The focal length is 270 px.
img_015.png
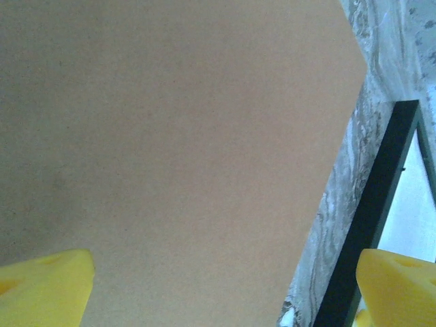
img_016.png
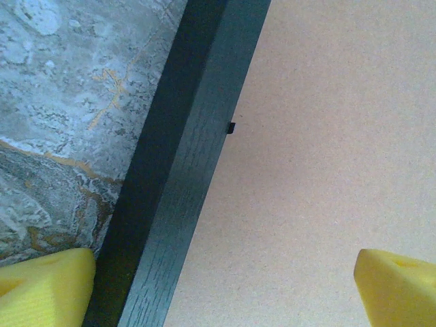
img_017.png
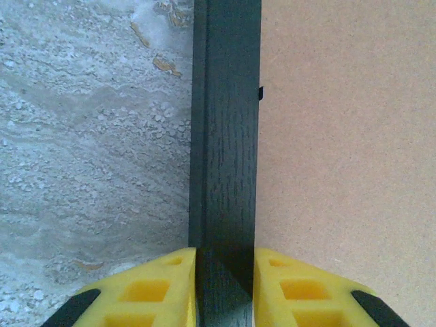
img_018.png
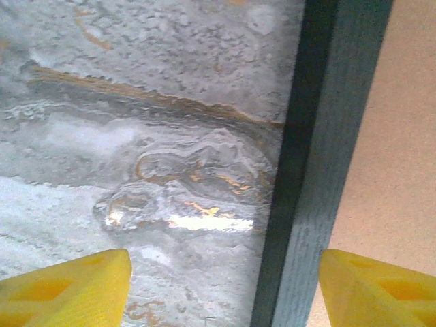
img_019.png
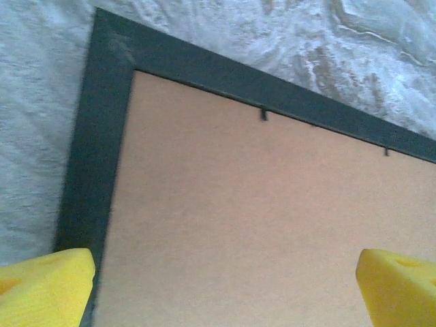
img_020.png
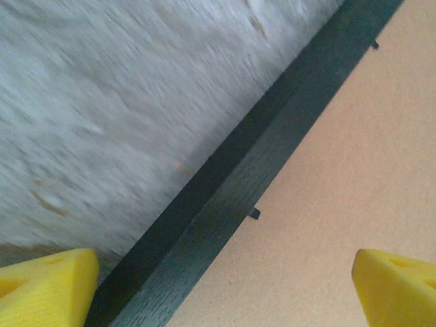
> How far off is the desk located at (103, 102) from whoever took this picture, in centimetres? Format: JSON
{"result_cm": 10.0}
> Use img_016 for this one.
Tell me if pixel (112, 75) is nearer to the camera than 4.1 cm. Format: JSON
{"result": false}
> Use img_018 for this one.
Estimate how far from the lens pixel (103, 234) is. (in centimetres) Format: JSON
{"result_cm": 12.5}
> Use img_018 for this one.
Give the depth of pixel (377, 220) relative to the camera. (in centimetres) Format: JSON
{"result_cm": 13.9}
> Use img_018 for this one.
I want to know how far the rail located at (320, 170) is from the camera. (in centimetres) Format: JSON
{"result_cm": 10.4}
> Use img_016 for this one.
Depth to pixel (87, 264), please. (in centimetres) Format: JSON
{"result_cm": 8.9}
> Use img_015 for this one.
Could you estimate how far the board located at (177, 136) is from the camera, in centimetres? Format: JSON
{"result_cm": 13.6}
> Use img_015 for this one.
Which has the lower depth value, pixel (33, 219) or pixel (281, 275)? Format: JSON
{"result": "pixel (33, 219)"}
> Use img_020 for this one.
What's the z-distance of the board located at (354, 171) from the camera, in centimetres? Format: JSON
{"result_cm": 17.8}
